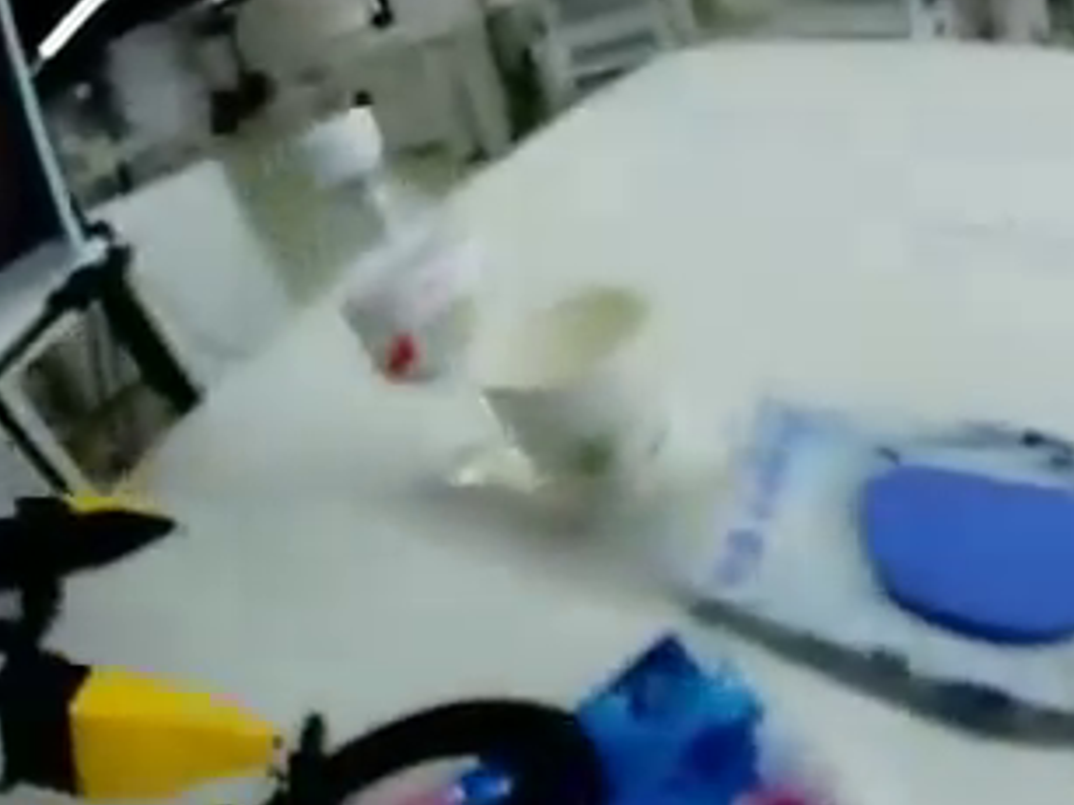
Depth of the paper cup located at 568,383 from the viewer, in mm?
244

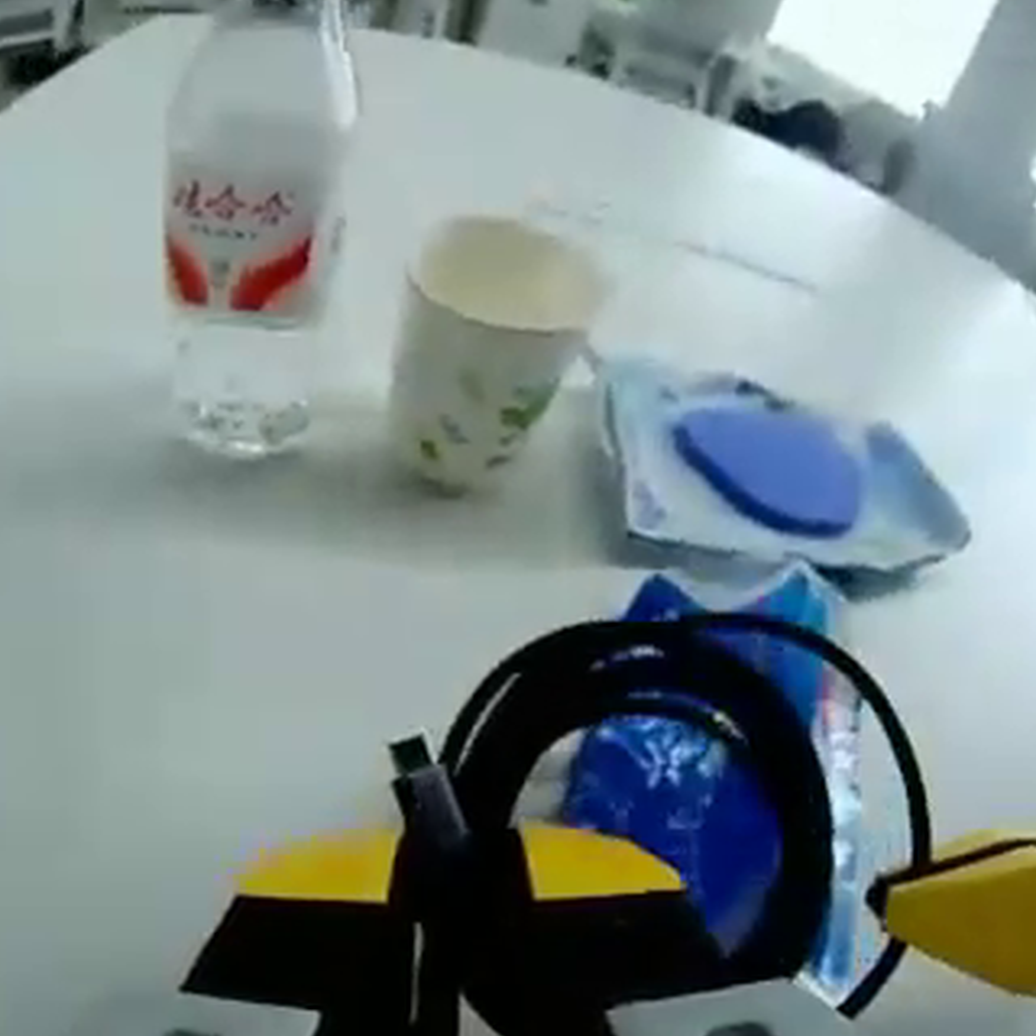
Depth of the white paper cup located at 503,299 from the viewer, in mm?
231

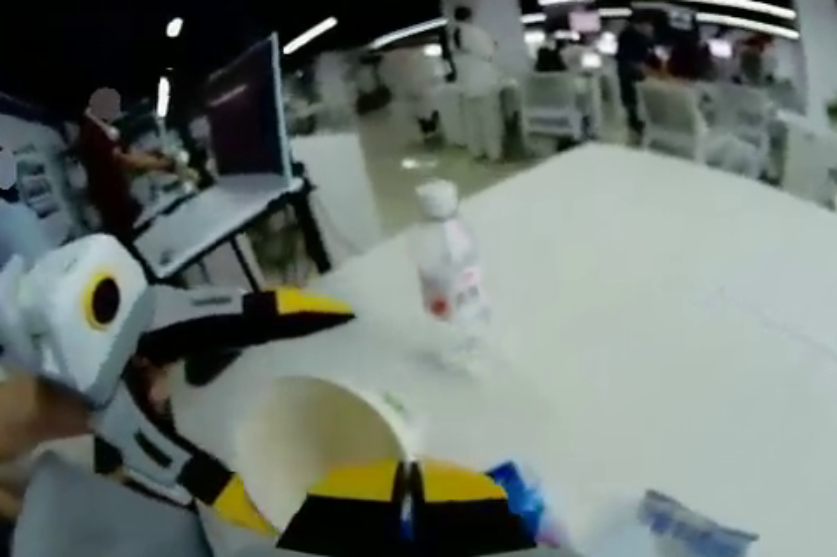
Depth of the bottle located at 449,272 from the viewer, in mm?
299

